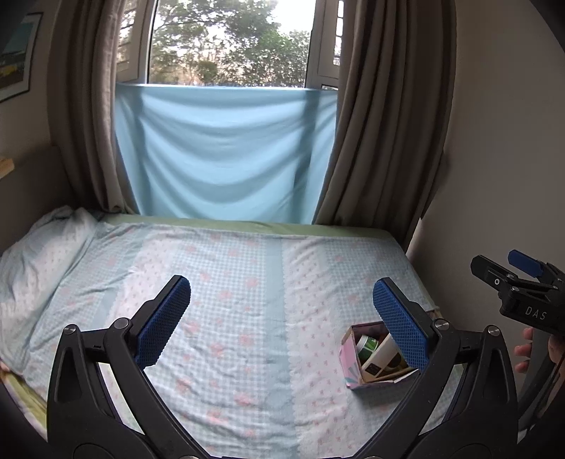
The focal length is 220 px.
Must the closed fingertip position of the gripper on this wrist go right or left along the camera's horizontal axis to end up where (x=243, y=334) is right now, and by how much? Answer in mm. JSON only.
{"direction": "left", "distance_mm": 117}

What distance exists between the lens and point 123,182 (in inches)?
39.40

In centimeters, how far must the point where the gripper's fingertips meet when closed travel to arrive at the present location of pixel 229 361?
52.6

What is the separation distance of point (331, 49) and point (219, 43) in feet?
1.814

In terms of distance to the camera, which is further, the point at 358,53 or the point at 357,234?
the point at 357,234

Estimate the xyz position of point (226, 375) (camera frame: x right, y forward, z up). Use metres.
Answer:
(-0.148, 0.446, -0.419)

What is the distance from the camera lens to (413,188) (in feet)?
3.136

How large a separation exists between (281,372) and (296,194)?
929mm

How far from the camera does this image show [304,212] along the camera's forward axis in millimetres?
1264

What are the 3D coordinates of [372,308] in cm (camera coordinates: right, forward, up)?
(30.9, 66.0, -32.0)

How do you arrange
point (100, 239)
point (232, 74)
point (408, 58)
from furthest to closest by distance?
point (232, 74), point (100, 239), point (408, 58)

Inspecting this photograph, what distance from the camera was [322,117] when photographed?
3.285 feet

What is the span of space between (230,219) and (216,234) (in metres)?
0.367

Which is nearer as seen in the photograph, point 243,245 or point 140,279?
point 140,279

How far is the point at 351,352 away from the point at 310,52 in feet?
3.953

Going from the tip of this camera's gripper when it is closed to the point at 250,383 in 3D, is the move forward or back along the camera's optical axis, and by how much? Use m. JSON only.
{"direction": "forward", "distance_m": 0.304}

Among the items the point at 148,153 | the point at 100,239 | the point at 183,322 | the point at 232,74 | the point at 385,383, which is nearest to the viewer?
the point at 385,383

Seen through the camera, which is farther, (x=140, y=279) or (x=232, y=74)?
(x=232, y=74)

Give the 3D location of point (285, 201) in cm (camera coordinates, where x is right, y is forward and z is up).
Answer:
(1.5, 124.3, 8.2)

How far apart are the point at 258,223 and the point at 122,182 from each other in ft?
2.757

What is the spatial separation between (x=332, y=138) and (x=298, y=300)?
79.4cm

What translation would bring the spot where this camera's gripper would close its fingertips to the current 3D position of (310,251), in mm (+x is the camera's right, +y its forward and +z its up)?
(115, 760, -110)

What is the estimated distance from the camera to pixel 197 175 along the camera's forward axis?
3.662 ft

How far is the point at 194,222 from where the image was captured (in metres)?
0.966

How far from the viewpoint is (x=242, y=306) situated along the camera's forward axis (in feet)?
2.113

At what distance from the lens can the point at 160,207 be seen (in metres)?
1.201

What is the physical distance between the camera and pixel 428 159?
2.861 feet
